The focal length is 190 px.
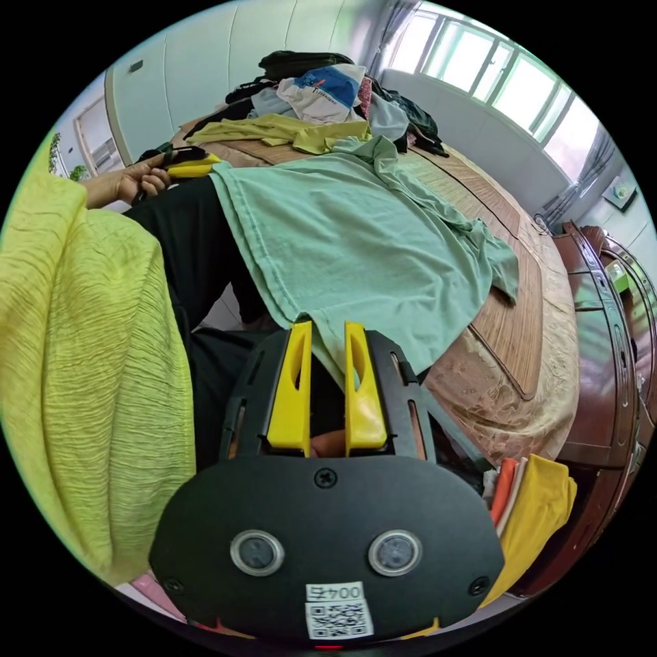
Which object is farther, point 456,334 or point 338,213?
point 338,213

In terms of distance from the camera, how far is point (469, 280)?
1.455 ft

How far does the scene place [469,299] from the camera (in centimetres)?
42.5

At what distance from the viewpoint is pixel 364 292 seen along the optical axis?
1.305 feet

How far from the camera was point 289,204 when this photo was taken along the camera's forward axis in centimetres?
41.2

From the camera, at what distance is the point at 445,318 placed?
1.245 feet

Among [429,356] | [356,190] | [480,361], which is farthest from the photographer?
[356,190]

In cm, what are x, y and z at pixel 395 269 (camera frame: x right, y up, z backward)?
(16.9, 15.6, -43.3)

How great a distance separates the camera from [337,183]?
0.505m

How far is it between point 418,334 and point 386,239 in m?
0.269

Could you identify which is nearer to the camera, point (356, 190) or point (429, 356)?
point (429, 356)

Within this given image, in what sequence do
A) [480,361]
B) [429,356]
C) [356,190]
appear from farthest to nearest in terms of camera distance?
[356,190] > [480,361] > [429,356]

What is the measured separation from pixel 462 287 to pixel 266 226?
0.517m

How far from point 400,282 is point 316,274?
195 millimetres

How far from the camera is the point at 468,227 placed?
50.9cm

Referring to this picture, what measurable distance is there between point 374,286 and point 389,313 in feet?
0.306

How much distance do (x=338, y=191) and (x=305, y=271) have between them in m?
0.324

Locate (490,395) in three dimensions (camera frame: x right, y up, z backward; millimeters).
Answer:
(443, -164, -390)

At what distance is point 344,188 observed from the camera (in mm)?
502

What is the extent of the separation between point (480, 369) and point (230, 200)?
72.9cm

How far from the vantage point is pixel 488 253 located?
0.500 meters

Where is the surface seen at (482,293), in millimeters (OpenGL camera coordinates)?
(445, 117, -432)

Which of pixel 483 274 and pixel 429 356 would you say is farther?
pixel 483 274
